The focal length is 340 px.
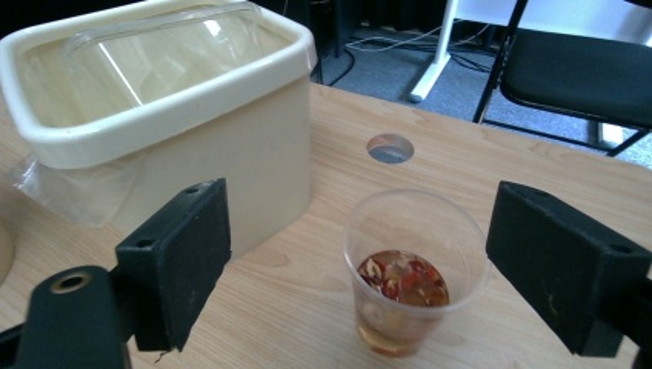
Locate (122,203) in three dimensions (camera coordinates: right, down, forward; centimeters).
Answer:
(-10.7, 1.0, 17.5)

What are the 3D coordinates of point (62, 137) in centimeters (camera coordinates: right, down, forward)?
(-11.0, -2.0, 13.9)

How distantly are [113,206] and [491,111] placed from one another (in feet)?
5.030

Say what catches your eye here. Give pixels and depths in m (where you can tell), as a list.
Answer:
- clear plastic cup (415, 280)
- tub (162, 131): 0.157 m

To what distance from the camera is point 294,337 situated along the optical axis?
0.723 ft

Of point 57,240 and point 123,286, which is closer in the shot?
point 123,286

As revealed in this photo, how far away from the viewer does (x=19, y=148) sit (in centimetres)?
36.7

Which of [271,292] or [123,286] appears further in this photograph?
[271,292]

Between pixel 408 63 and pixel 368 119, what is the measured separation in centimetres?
153.1

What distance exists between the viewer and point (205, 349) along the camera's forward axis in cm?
21.6

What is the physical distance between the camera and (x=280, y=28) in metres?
0.219

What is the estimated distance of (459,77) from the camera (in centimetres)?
164.5

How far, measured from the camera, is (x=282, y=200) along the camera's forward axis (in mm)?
261

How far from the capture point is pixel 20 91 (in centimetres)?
16.7

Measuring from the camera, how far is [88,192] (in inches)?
6.46

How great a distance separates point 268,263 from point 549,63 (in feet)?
2.908

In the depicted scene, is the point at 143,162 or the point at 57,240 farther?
the point at 57,240

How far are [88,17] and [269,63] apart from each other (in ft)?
0.527
